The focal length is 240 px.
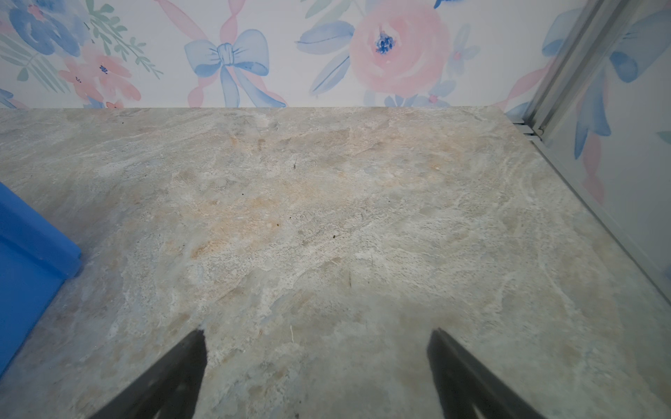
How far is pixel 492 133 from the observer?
32.8cm

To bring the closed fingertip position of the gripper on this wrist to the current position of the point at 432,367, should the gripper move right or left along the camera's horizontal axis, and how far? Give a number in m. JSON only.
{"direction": "right", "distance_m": 0.046}

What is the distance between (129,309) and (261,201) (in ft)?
0.470

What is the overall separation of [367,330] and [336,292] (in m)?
0.036

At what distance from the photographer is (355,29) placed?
1.129 ft

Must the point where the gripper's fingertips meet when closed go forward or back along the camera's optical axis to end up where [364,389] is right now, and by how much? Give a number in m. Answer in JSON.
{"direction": "forward", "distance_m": 0.057}

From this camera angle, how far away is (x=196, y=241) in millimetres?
234

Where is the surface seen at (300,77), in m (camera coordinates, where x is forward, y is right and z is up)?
(0.394, -0.031, 0.206)

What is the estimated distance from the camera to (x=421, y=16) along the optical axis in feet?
1.070

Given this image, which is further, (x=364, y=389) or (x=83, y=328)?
(x=83, y=328)

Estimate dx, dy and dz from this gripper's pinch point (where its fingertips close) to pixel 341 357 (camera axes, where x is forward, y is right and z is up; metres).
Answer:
(0.069, 0.017, -0.047)

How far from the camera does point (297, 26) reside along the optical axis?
1.146ft

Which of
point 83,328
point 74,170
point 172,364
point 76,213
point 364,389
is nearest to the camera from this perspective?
point 172,364

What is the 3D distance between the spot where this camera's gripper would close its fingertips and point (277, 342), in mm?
92

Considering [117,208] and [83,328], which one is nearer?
[83,328]

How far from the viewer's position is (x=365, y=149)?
320mm

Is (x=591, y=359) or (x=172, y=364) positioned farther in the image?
(x=591, y=359)

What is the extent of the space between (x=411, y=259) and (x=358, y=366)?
0.094 metres

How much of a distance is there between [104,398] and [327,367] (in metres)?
0.148

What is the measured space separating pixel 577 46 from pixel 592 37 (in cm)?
1.3

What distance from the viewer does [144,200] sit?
0.912 feet

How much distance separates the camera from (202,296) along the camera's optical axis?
197 millimetres

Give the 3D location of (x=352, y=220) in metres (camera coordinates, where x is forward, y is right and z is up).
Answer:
(0.242, 0.034, -0.012)

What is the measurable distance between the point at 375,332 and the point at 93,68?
0.603 metres

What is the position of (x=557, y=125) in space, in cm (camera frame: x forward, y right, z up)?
(35.8, 36.3, 11.8)

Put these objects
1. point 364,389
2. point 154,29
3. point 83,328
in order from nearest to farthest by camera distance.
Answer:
point 364,389 → point 83,328 → point 154,29

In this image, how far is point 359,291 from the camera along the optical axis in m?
0.193
